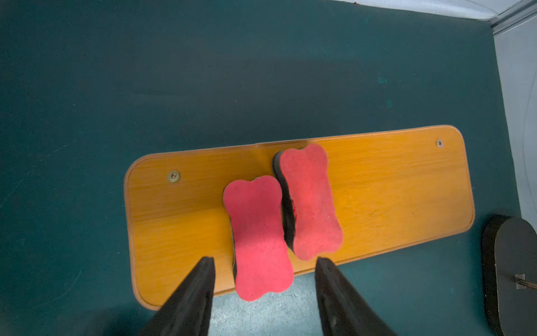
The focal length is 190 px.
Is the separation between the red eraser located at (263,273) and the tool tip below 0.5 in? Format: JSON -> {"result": false}
